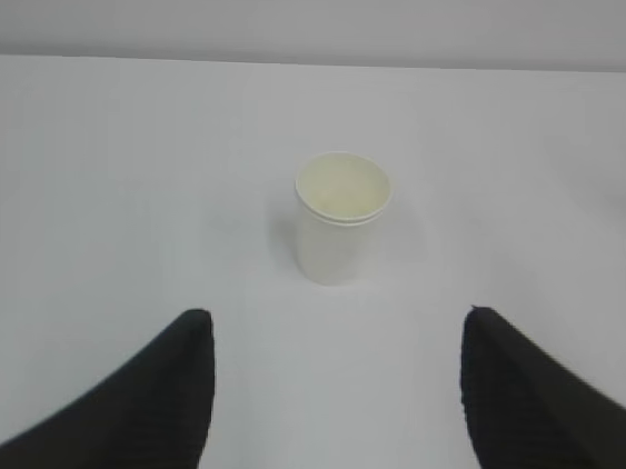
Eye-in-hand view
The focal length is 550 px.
Prompt: Of the spot at (391,410) and the spot at (288,251), which sits deeper in the scene?
Response: the spot at (288,251)

Prompt: Please report the distance between the lens and the spot at (575,299).
Response: around 45.0 cm

Prompt: Depth-wise, which is further back, the spot at (574,119) or the spot at (455,413)?
Response: the spot at (574,119)

Prompt: Where along the depth axis is the spot at (569,317), counting from the camera?
Response: around 43.8 cm

Prompt: Looking at this photo, what's the depth of the spot at (239,319)?
Response: around 40.8 cm

Prompt: I need the actual distance from the spot at (574,119) to the spot at (391,410), not the on-screen one.
Response: around 44.5 cm

